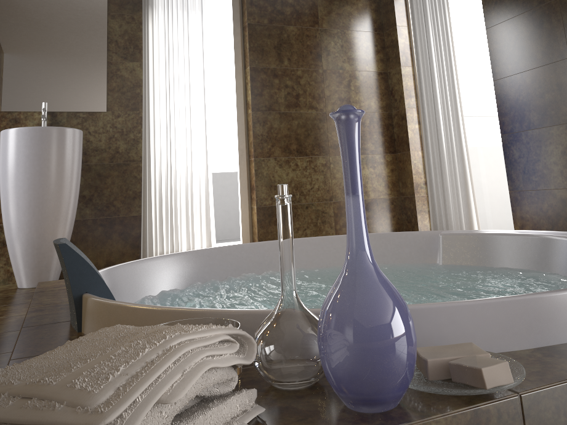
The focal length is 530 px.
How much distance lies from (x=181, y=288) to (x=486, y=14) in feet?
8.55

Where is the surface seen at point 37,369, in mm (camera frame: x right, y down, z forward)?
(-297, 183, 711)

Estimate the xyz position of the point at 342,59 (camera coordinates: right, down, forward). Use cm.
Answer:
(50, -126, 431)

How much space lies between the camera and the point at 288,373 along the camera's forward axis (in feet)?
2.77

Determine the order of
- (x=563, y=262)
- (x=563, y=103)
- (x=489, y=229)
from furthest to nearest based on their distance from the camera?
(x=489, y=229) → (x=563, y=103) → (x=563, y=262)

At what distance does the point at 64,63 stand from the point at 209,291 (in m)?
2.23

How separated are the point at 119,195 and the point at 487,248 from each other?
7.88ft

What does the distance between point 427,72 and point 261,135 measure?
1357 mm

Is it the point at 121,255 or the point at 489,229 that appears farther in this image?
the point at 489,229

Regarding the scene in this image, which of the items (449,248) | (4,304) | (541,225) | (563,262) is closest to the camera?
(563,262)

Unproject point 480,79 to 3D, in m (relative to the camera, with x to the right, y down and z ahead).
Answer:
(1.63, -1.08, 4.23)

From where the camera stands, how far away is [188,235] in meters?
3.80

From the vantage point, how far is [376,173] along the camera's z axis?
174 inches

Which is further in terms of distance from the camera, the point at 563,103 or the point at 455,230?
the point at 563,103

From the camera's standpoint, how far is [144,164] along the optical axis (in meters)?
3.68

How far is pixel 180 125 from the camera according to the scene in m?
3.81

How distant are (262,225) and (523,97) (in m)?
2.01

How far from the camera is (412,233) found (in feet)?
8.58

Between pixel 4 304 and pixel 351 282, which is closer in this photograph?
pixel 351 282

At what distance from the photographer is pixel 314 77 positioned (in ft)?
13.8

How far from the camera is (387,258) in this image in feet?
8.51

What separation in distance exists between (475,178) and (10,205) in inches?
130

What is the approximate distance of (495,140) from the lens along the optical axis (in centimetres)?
423
